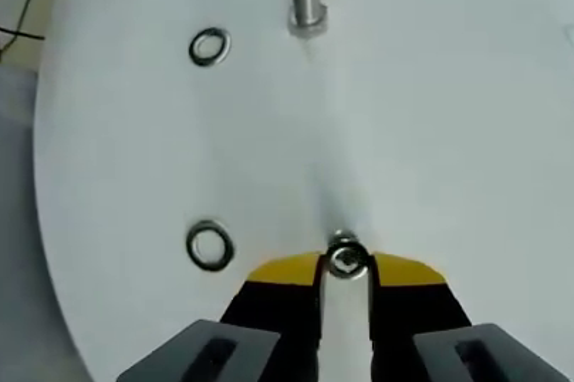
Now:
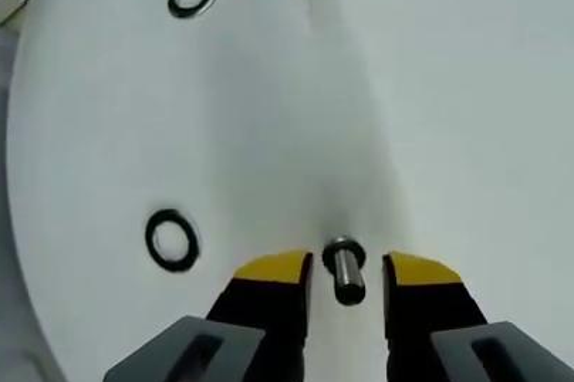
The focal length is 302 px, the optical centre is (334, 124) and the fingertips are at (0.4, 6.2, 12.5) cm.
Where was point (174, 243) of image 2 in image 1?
[212, 248]
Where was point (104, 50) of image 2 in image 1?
[131, 94]
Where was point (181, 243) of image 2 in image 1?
[218, 247]
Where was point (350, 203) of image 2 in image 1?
[346, 211]
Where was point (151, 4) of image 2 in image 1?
[171, 55]
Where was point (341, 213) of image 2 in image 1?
[340, 219]
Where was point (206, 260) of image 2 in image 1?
[238, 260]
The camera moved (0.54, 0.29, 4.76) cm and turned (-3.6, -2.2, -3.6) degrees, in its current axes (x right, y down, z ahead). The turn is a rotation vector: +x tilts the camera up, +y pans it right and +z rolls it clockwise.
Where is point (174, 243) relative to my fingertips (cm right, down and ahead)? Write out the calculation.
In image 1: (212, 248)
Lens distortion: too large to triangulate
Depth: about 13.6 cm
Right of the camera: about -8.5 cm
Down from the camera: about 6.3 cm
From the fingertips = (right, down, depth) - fingertips = (-8.5, 6.3, 13.6) - (0.4, 6.2, 12.5) = (-8.9, 0.1, 1.1) cm
Between the fingers? no
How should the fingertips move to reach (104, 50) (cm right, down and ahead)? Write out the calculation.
In image 1: (131, 94)
Lens distortion: too large to triangulate
Depth: about 16.0 cm
Right of the camera: about -16.0 cm
Down from the camera: about -5.2 cm
From the fingertips = (right, down, depth) - fingertips = (-16.0, -5.2, 16.0) - (0.4, 6.2, 12.5) = (-16.4, -11.4, 3.5) cm
Between the fingers? no
